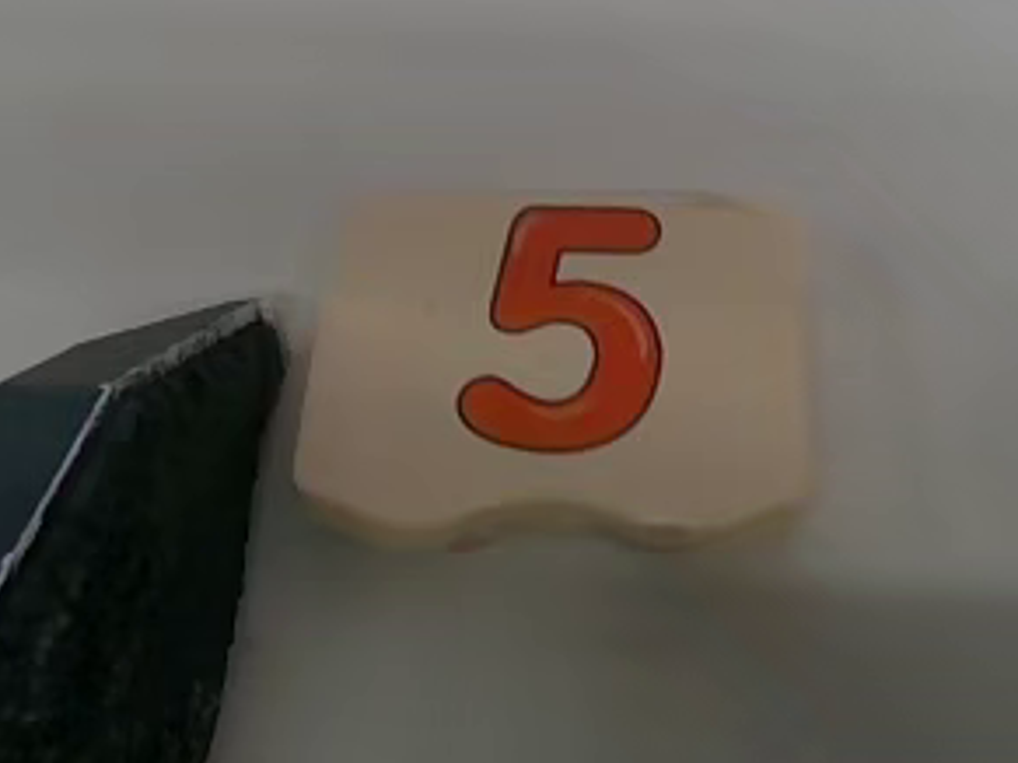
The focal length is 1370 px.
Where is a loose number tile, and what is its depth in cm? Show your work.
Position in the image: (561, 358)
Endpoints: (310, 365), (810, 372)
Size in pixels = √((810 − 310)² + (372 − 365)²) = 500 px
Physical size ≈ 3.6 cm
Distance from the camera = focal length × physical size ÷ size in pixels = 1370 × 3.6 ÷ 500 = 9.9 cm
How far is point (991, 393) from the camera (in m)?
0.10
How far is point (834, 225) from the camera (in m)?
0.11
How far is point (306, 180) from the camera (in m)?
0.11
